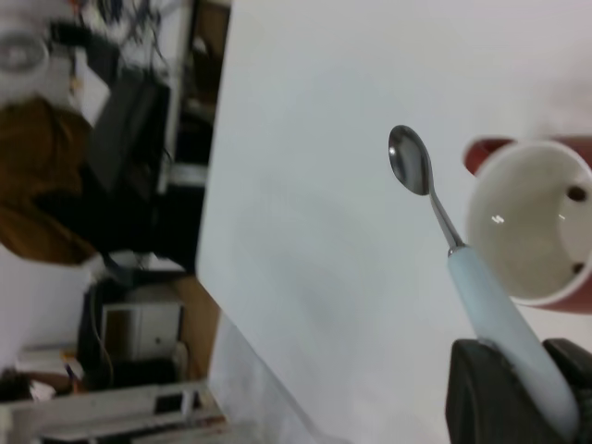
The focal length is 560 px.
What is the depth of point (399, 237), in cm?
47.8
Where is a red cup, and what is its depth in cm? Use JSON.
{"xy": [532, 222], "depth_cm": 30.2}
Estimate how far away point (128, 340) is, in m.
2.949
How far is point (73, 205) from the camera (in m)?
2.080
